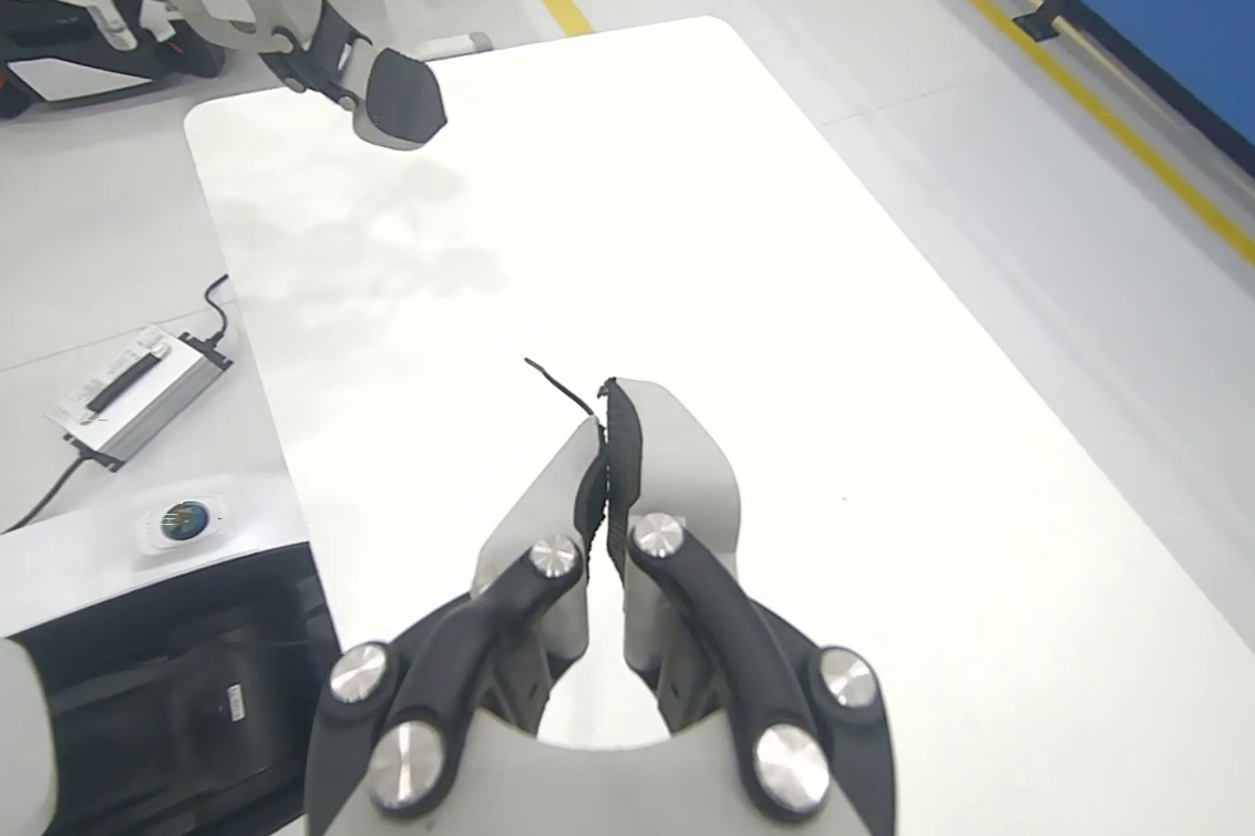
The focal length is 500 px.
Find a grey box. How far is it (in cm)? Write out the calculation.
Pixel: (135, 400)
Edge pixels: (111, 361), (168, 424)
Span in the image = √((168 - 111)² + (424 - 361)²) = 85 px
Real span ≈ 15.6 cm
Depth = focal length × real span / span in the image = 500 × 15.6 / 85 = 91.8 cm
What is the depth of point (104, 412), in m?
0.939
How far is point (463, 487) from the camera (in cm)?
35.1
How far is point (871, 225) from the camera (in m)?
0.489
